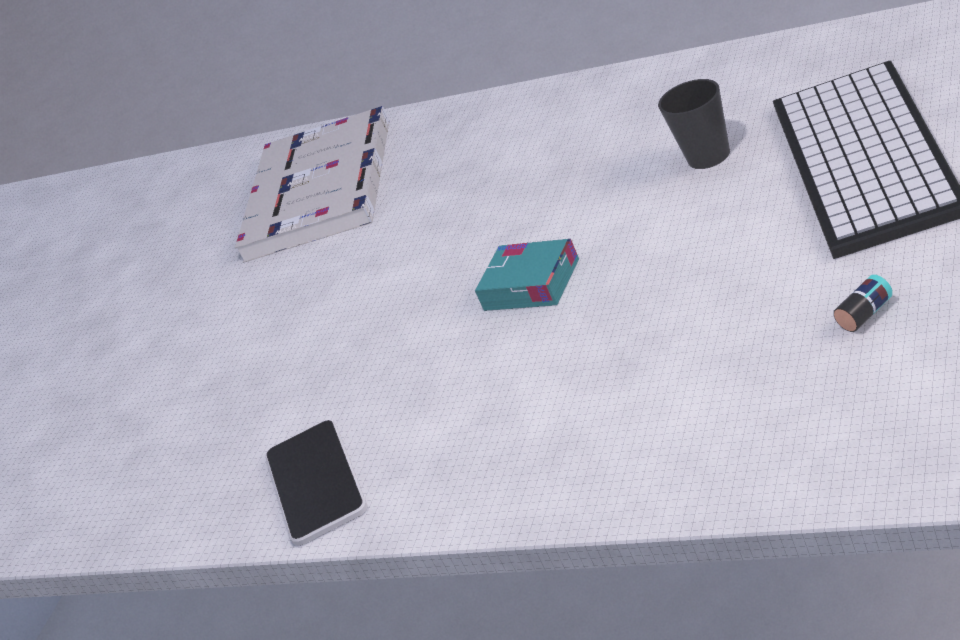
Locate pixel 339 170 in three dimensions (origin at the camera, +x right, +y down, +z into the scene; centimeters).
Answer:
(-17.1, -18.2, 193.1)

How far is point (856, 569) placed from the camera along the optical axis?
2.075 metres

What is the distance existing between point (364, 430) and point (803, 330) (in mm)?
427

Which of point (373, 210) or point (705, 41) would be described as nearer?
point (373, 210)

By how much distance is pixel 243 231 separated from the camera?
189.7cm

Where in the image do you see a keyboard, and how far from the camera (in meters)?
(867, 160), 1.543 meters

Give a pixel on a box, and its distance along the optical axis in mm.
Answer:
(527, 275), 1584 mm

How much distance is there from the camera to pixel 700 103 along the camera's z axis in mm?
1681

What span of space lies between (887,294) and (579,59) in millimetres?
2232

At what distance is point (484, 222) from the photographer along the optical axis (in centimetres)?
175.3

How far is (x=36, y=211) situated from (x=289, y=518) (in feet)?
3.159

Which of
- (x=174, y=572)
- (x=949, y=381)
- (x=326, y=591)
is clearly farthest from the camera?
(x=326, y=591)

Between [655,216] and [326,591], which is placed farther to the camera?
[326,591]

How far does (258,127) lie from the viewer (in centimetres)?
388.5

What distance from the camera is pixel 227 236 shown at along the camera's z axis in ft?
6.412

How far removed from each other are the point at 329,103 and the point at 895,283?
8.498 ft

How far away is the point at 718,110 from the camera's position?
163.7 cm

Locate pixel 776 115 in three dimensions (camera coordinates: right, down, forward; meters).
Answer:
(0.318, -0.219, 1.704)

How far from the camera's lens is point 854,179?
1.531m
